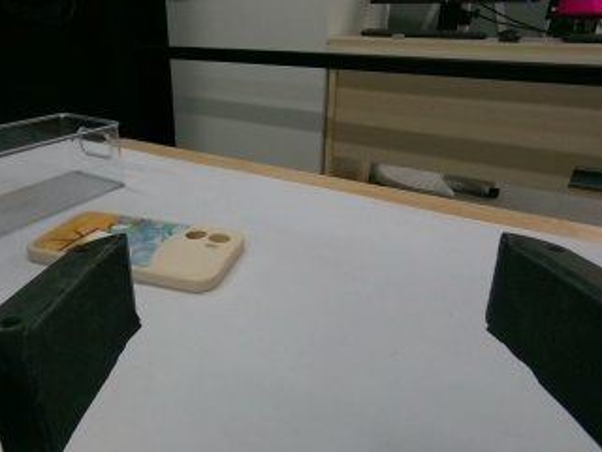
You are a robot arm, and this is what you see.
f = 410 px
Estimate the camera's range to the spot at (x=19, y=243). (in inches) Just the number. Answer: 13.6
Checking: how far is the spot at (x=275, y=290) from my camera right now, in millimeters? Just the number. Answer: 296
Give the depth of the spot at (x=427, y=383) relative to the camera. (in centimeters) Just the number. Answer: 22.5
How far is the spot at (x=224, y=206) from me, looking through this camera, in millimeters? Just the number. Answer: 426
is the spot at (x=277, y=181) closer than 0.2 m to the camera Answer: No
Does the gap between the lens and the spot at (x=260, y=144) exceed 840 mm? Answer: Yes
